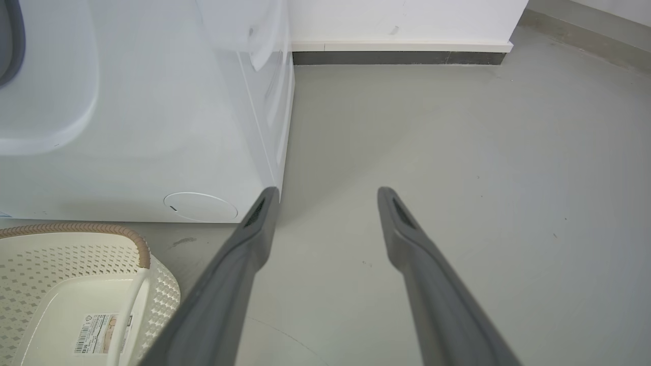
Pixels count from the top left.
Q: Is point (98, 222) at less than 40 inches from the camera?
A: Yes
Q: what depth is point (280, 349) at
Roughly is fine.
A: Approximately 15 inches
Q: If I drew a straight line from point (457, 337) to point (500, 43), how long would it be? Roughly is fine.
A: Approximately 39 inches
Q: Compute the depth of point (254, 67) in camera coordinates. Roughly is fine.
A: Approximately 11 inches
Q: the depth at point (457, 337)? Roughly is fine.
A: Approximately 2 inches
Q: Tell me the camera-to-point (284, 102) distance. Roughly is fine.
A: Approximately 20 inches
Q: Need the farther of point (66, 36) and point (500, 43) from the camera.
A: Point (500, 43)
